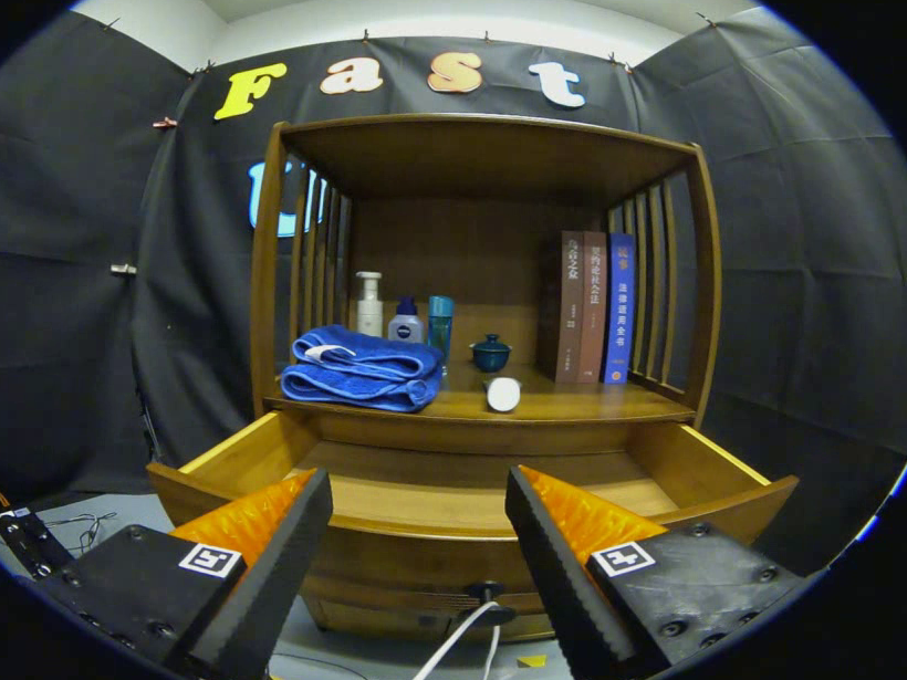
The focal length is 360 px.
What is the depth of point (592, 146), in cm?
37.0
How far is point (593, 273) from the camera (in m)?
0.514
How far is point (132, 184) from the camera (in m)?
0.871
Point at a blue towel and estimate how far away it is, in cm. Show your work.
Position in the image: (363, 355)
Edge pixels: (296, 339), (435, 370)
Span in pixels = √((435 − 296)² + (370 − 339)²) = 142 px
Physical span ≈ 17.2 cm
Distance = focal length × physical span / span in pixels = 360 × 17.2 / 142 = 43.6 cm
